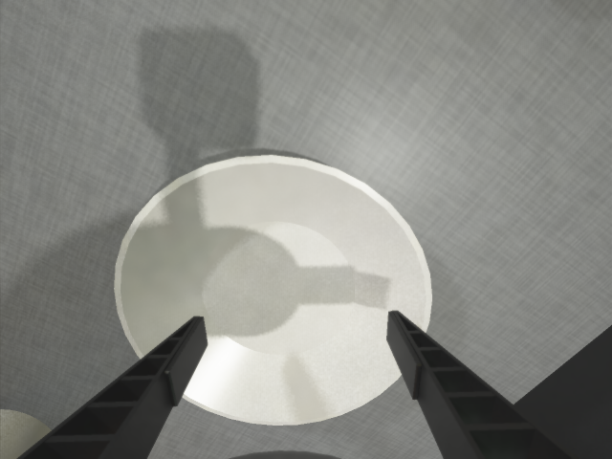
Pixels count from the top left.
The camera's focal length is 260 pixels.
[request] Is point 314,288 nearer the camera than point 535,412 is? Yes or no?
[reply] Yes.
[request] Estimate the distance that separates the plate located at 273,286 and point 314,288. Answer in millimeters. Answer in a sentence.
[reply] Going straight from the plate located at 273,286 to point 314,288 covers 23 mm.
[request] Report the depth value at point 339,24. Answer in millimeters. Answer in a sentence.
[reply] The range from the camera to point 339,24 is 111 mm.
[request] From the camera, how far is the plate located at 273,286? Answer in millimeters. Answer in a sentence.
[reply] In camera coordinates, the plate located at 273,286 has a depth of 149 mm.
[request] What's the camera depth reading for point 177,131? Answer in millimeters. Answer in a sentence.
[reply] The distance between the lens and point 177,131 is 126 mm.
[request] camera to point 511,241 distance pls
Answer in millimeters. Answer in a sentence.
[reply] Judging by eye, point 511,241 is 143 mm from the camera.
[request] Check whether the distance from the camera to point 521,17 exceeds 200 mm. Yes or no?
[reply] No.
